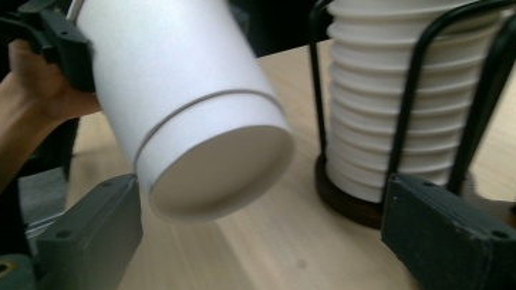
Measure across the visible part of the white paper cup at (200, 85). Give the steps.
True size ≈ 5.9 cm
Edge pixels: (113, 128), (253, 60)
Size in the image = √((253 − 113)² + (128 − 60)²) = 156 px
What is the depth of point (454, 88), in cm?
15.1
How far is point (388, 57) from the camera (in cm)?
15.2
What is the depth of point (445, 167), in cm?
17.9
